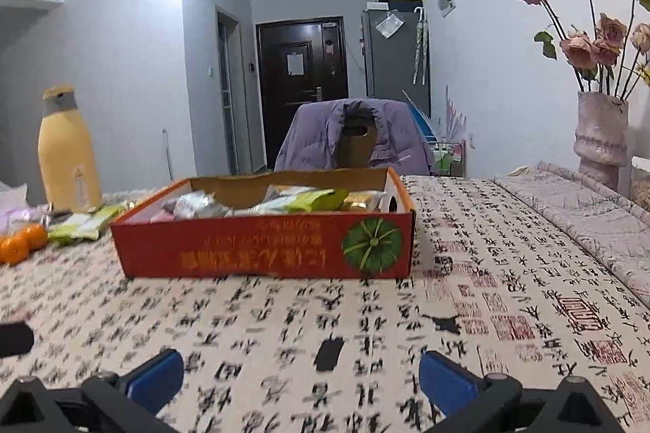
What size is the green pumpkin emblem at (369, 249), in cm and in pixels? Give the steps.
Actual size ≈ 6.1 cm
Opposite edges: (355, 271), (390, 220)
Apparent size = sqrt((390 - 355)^2 + (271 - 220)^2) = 62 px
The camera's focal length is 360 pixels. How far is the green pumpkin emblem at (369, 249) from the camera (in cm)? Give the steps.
Distance = focal length * actual size / apparent size = 360 * 6.1 / 62 = 35.4 cm
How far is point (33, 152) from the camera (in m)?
2.85
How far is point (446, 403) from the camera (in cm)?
10.4
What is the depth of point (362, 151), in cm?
129.5
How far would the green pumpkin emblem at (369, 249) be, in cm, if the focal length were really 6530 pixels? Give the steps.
Distance = focal length * actual size / apparent size = 6530 * 6.1 / 62 = 642.5 cm
